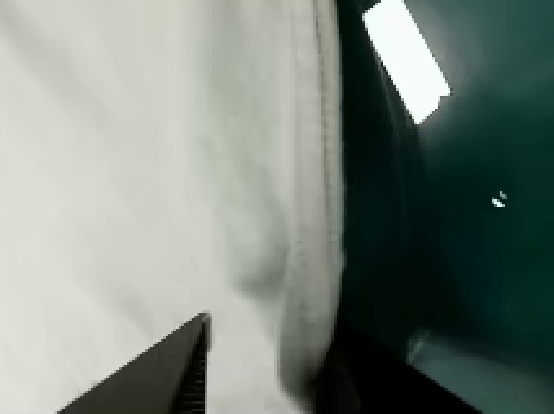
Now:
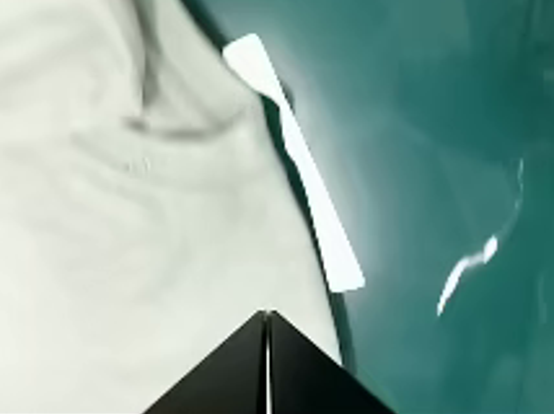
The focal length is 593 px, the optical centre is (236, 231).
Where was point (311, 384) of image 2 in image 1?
on the gripper
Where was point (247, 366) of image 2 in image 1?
on the gripper
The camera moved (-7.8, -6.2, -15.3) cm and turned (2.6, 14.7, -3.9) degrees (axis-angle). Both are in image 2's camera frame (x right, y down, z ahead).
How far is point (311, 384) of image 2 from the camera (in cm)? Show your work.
In image 1: it moves with the camera, so can't triangulate
Depth: about 14.1 cm
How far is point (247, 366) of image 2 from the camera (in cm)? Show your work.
In image 1: it moves with the camera, so can't triangulate
Depth: about 15.2 cm
